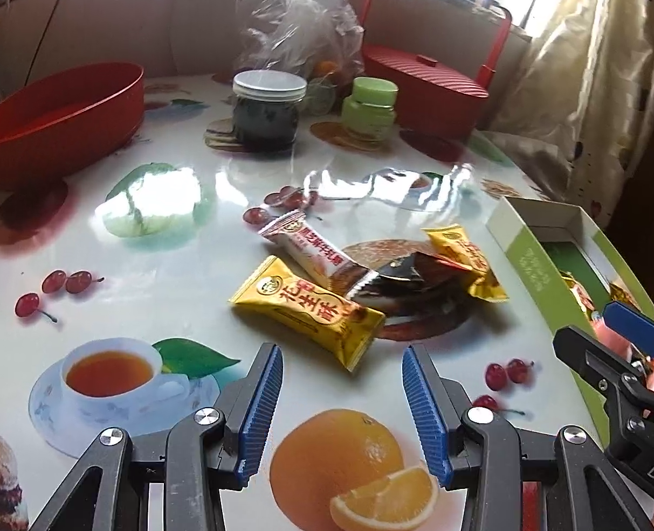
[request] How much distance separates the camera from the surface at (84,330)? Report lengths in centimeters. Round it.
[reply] approximately 15 cm
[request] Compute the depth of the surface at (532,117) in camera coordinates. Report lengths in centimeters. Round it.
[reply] approximately 63 cm
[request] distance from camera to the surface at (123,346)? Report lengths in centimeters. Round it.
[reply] approximately 15 cm
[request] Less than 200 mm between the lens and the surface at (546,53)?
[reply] no
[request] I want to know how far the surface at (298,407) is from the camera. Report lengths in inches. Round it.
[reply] approximately 6 in
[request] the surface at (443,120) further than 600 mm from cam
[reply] no
